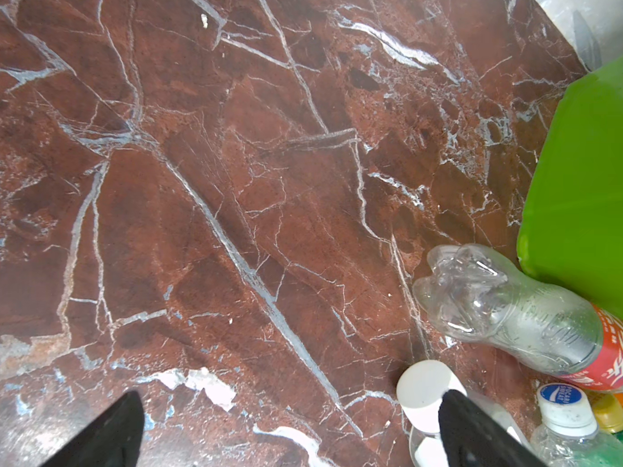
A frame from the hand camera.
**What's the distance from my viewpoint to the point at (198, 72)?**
The point at (198, 72) sits about 18.9 centimetres away.

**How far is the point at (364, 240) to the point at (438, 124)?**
Around 12.4 centimetres, point to point.

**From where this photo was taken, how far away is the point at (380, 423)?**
I'd say 21.3 centimetres.

